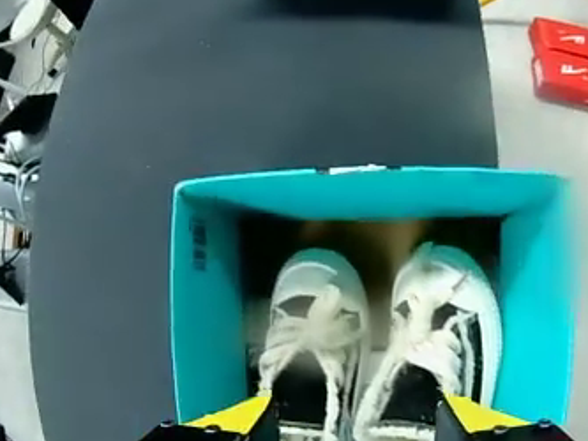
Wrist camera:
> what is distance of the spot at column 415, row 189 to the camera
Options: 48.1 cm | 26.9 cm | 86.0 cm
26.9 cm
> what is distance of the shoes at column 306, row 378 to the camera
Options: 58.1 cm | 114.1 cm | 224.0 cm | 29.6 cm
29.6 cm
> what is distance of the shoebox at column 195, row 288 to the camera
Options: 15.2 cm | 112.2 cm | 29.6 cm | 57.6 cm
29.6 cm
> what is distance of the spot at column 399, row 422 to the camera
Options: 41.7 cm | 25.1 cm
25.1 cm
> what is distance of the spot at column 301, row 366 to the camera
Options: 9.7 cm | 17.0 cm | 52.4 cm | 29.8 cm
29.8 cm
> what is distance of the spot at column 57, row 207 to the camera
Options: 50.5 cm | 356.2 cm | 96.9 cm | 185.8 cm
50.5 cm
> what depth is the spot at column 322, row 113 at
Options: 298.0 cm | 155.6 cm | 81.2 cm | 42.4 cm
42.4 cm
> camera to the spot at column 587, row 53 distance pls
Options: 96.5 cm | 50.8 cm | 26.7 cm
96.5 cm
